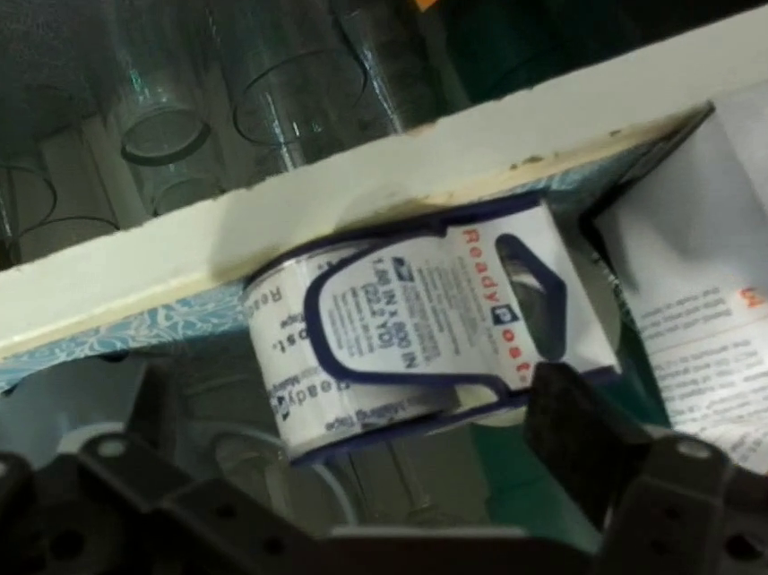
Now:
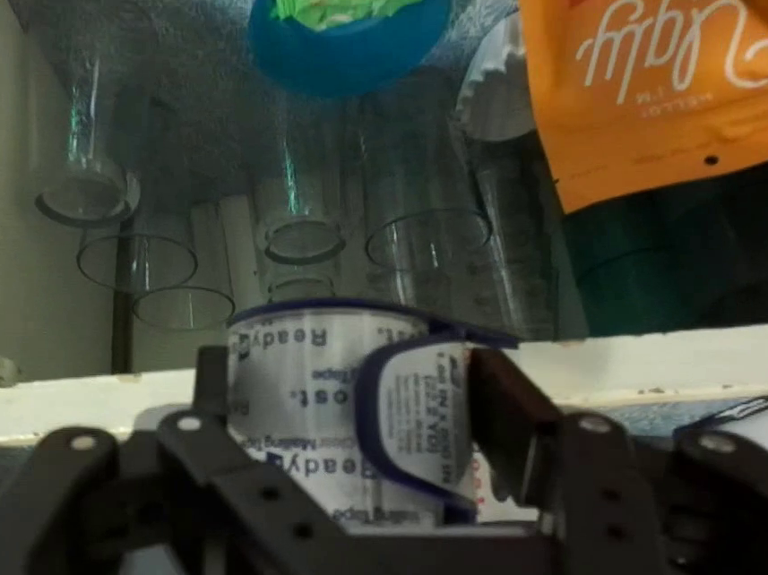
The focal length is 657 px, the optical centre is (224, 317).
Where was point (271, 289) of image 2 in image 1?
[154, 200]
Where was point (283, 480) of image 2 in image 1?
on the gripper
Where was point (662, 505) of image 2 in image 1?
on the gripper
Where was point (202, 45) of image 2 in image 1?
out of view
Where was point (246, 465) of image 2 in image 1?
on the gripper
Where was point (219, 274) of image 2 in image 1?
[96, 200]
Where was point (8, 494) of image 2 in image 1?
on the gripper
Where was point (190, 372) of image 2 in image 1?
out of view
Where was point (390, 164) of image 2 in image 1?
[239, 23]
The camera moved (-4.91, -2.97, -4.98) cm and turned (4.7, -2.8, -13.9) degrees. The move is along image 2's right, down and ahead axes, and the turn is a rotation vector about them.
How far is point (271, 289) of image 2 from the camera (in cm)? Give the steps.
In image 1: (154, 200)
Lens distortion: small
Without the rotation = (154, 200) rotated by (-4.7, 2.8, 13.9) degrees = (210, 245)
Parallax in x = 210 − 271 = -61 px
Pixels from centre = 210 − 224 = -14 px
Depth = (focal length × move right − pixels from centre × move ahead) / parallax = (657 × (-4.91) − (-14) × (-4.98)) / (-61) = (-3225.87 − 69.72) / (-61) = -3295.59 / (-61) = 54.0 cm
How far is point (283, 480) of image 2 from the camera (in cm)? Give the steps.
In image 1: it moves with the camera, so can't triangulate
Estimated depth ≈ 9.8 cm
